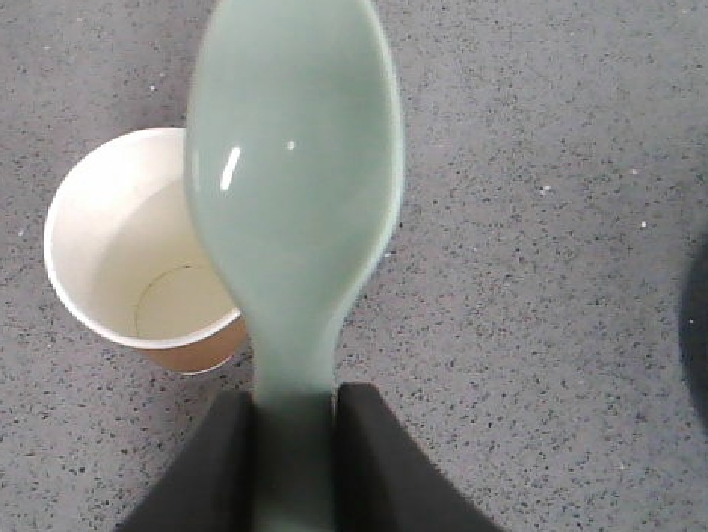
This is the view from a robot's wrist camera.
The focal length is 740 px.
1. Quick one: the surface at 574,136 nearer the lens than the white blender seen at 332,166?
no white blender visible
2. Is the spoon seen at 296,177 less than 9.2 cm away from where the picture was taken?
no
